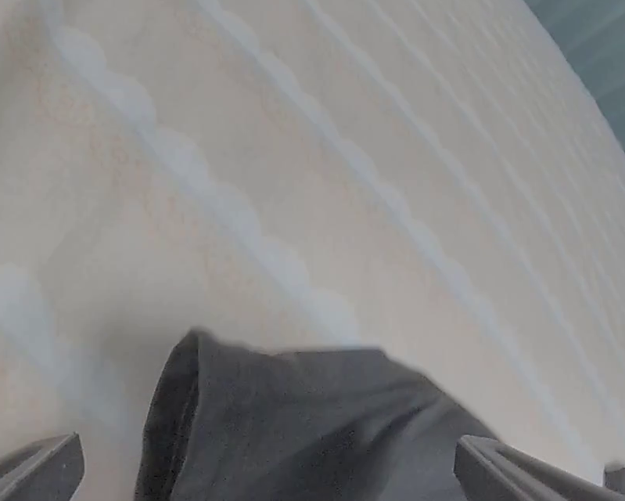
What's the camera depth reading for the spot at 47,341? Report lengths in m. 0.094
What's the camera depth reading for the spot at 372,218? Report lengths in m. 0.191
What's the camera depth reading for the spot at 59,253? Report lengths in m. 0.103
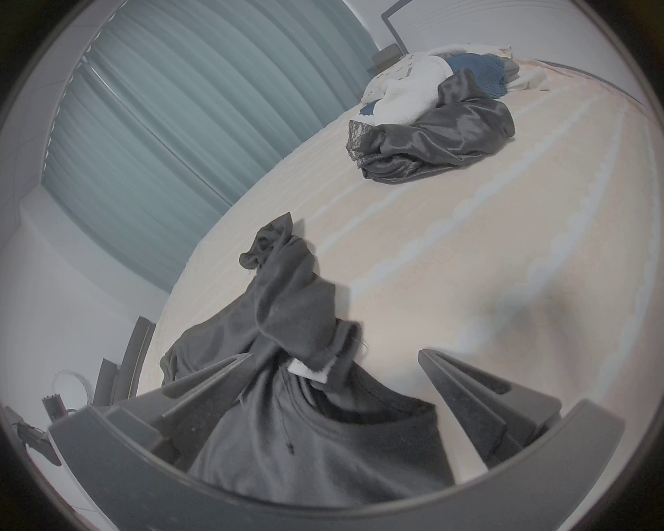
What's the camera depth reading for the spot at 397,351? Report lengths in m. 0.100
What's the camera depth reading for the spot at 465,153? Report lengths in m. 0.137
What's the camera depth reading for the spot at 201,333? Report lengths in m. 0.262
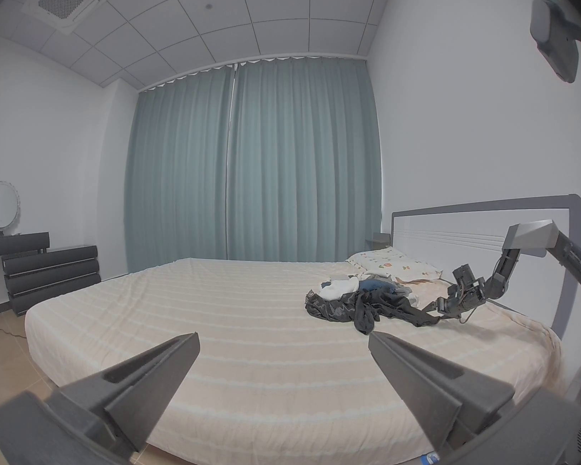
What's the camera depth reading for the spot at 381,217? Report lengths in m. 1.918
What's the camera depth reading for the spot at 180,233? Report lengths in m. 2.039
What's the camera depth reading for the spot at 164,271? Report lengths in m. 1.150
